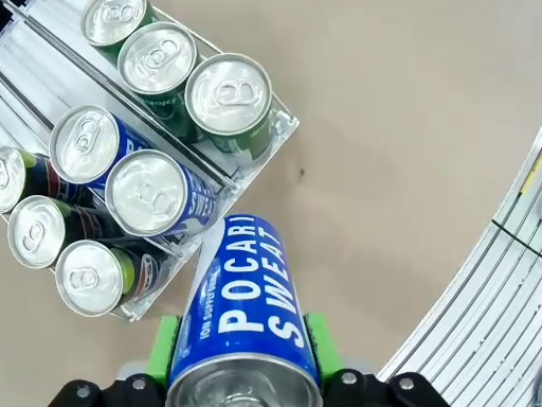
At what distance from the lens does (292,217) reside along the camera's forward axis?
14.10 inches

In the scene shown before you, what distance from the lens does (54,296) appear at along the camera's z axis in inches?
13.95

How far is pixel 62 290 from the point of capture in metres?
0.23

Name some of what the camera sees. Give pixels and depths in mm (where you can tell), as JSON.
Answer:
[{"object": "blue Pocari Sweat can", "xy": [249, 319], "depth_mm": 110}, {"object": "clear dispenser", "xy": [22, 43]}]

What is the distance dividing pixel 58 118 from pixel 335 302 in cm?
34.5

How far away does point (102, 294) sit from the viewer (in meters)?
0.23

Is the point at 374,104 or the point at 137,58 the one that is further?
the point at 374,104

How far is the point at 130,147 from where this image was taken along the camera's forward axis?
0.768ft

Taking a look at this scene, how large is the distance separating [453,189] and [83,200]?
36.1cm

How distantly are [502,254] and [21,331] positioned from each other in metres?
0.65

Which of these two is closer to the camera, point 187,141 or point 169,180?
point 169,180

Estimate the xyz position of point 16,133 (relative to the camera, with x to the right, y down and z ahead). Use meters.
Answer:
(-0.286, -0.082, 0.358)

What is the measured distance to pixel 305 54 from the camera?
36.7 cm

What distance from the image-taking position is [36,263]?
232mm

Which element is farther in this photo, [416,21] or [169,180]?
[416,21]

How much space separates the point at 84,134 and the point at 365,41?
0.29m

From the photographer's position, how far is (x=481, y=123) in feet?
1.19

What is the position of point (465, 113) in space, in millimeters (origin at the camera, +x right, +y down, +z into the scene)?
(208, -96, 364)
